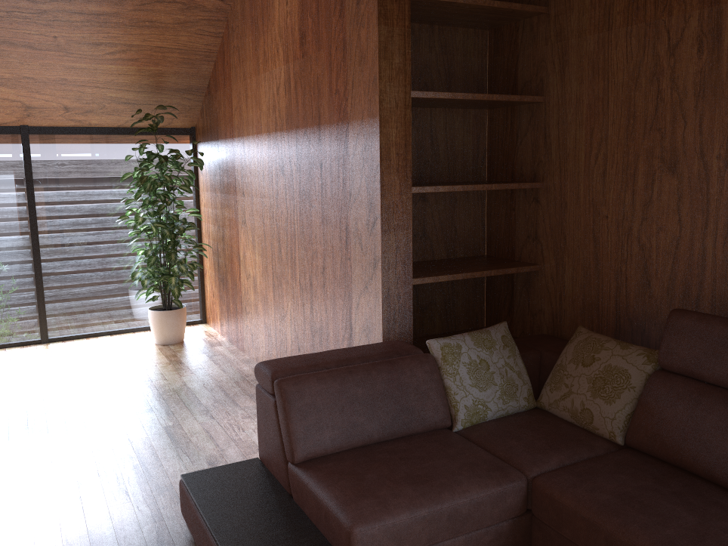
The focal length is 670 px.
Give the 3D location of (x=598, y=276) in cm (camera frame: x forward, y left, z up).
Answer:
(278, -98, -1)

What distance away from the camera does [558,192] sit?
2.94 m

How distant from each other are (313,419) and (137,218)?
272cm

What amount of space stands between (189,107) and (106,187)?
86 centimetres

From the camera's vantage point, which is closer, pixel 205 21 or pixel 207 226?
pixel 205 21

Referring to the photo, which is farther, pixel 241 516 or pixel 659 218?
pixel 659 218

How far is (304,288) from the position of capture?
346cm

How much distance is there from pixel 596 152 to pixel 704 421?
3.87ft

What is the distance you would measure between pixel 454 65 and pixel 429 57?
0.15 metres

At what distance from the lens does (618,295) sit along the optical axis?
8.83 ft

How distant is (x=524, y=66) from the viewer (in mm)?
3062

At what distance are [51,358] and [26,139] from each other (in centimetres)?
153

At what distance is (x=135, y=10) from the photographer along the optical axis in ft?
13.0

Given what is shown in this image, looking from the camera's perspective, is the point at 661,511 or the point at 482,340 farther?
the point at 482,340

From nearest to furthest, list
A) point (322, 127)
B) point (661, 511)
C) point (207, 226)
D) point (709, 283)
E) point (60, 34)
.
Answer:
point (661, 511)
point (709, 283)
point (322, 127)
point (60, 34)
point (207, 226)

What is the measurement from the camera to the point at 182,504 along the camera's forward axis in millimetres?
2329

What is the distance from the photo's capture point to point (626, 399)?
88.8 inches

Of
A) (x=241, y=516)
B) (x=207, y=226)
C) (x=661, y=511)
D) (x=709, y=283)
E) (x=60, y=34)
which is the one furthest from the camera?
(x=207, y=226)

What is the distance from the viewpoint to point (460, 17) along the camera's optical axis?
2978 millimetres

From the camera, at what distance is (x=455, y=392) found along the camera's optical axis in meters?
2.44

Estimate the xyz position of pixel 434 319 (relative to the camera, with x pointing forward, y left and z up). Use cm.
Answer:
(336, -35, -24)

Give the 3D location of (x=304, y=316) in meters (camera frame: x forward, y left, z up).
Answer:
(3.50, 0.31, -0.23)

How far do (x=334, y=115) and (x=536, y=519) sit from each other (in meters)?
1.83
